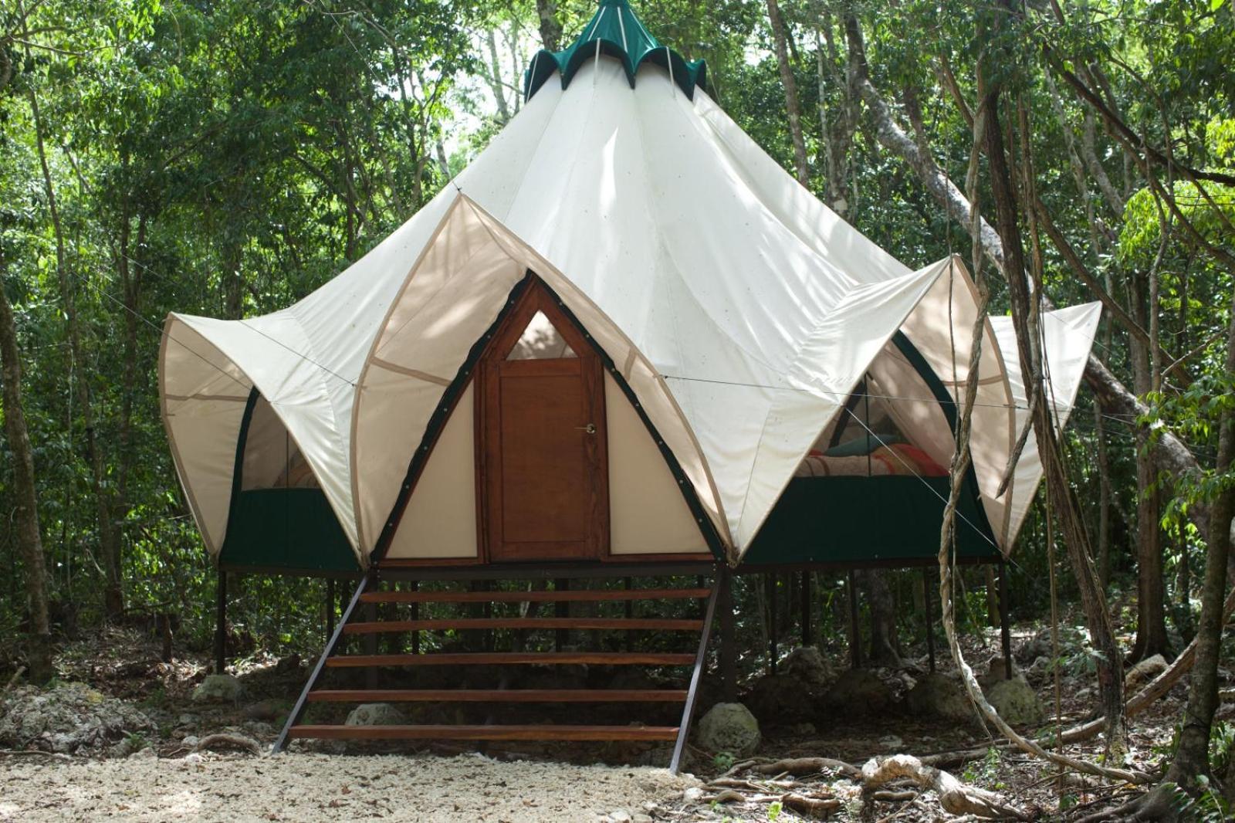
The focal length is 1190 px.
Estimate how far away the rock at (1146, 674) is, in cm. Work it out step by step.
Endpoints: (1124, 684), (1165, 658)
True span ≈ 29.3 cm
Span in pixels = √((1165 - 1124)² + (684 - 658)²) = 49 px
Depth = focal length × true span / span in pixels = 1190 × 29.3 / 49 = 711.6 cm
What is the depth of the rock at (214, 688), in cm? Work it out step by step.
Endpoints: (193, 690), (242, 690)
True span ≈ 32.9 cm
Span in pixels = 242 - 193 = 49 px
Depth = focal length × true span / span in pixels = 1190 × 32.9 / 49 = 799.0 cm
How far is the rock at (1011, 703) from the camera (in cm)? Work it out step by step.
Endpoints: (999, 680), (1033, 724)
True span ≈ 31.8 cm
Span in pixels = √((1033 - 999)² + (724 - 680)²) = 56 px
Depth = focal length × true span / span in pixels = 1190 × 31.8 / 56 = 675.8 cm
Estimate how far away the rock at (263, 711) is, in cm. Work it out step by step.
Endpoints: (242, 712), (291, 708)
True span ≈ 30.4 cm
Span in pixels = √((291 - 242)² + (712 - 708)²) = 49 px
Depth = focal length × true span / span in pixels = 1190 × 30.4 / 49 = 738.3 cm
